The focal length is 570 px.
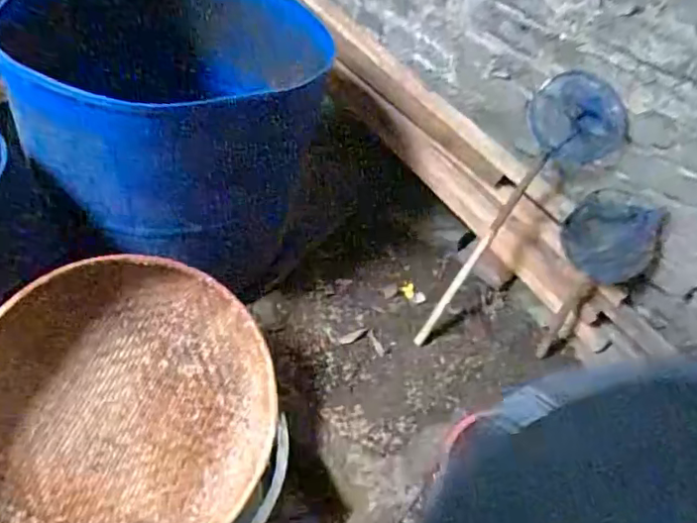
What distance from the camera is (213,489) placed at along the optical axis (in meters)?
1.158

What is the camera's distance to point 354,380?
1.460m

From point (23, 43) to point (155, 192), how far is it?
60.3 centimetres

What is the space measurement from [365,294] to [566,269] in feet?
1.857

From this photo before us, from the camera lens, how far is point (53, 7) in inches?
54.22

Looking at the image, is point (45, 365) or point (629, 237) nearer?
point (45, 365)

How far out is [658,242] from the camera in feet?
4.594

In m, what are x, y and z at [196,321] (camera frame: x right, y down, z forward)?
(-0.310, 0.120, 1.215)

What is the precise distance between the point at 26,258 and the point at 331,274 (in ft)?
2.578

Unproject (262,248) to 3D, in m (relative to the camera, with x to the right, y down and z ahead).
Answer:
(-0.238, -0.041, 1.620)

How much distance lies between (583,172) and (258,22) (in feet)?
2.953

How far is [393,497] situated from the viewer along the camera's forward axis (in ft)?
4.160

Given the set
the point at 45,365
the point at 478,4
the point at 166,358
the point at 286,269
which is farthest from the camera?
the point at 286,269

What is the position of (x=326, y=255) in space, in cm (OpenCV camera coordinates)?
(-6.1, -2.3, 169.9)

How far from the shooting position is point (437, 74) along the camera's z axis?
157.7cm

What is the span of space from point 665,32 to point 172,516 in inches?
54.17

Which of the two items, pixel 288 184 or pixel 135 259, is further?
pixel 288 184

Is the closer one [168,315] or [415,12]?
[168,315]

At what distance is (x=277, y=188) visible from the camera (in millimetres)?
1522

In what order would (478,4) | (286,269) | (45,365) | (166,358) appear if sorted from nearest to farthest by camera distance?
(45,365), (166,358), (478,4), (286,269)

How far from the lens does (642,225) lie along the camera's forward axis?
1.398m

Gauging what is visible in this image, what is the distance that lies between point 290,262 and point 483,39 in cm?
80.9

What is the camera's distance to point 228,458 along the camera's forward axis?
1.191 metres
